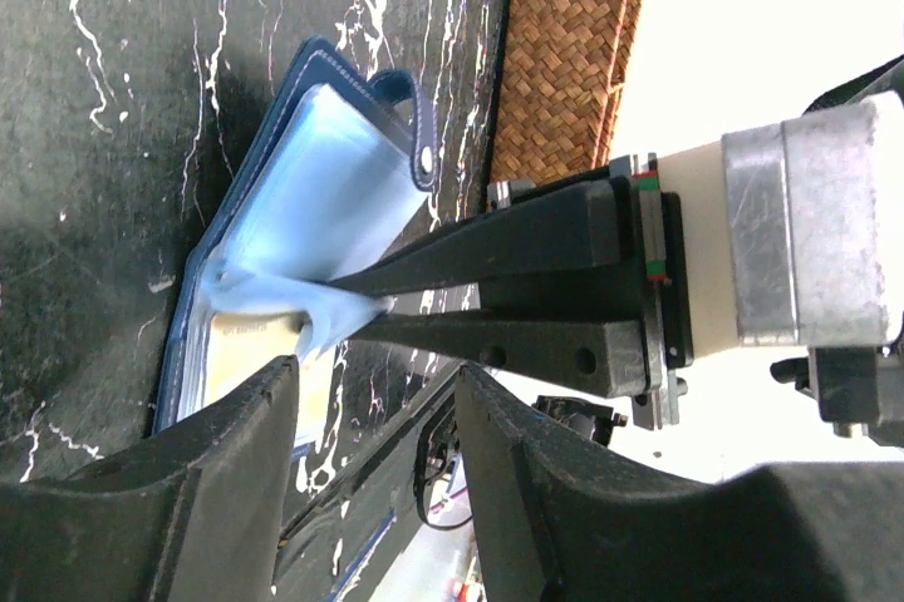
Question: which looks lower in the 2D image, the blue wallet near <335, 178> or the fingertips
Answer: The fingertips are lower in the 2D image.

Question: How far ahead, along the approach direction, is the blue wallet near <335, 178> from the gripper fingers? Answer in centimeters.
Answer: Something like 6.3 cm.

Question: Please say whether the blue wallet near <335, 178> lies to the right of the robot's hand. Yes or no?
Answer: no

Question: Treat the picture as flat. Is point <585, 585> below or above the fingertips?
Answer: In the picture, point <585, 585> is below the fingertips.

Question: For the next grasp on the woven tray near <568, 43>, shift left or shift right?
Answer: Pretty sure it's right.

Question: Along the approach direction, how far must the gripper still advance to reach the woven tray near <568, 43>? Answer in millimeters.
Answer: Roughly 301 mm.

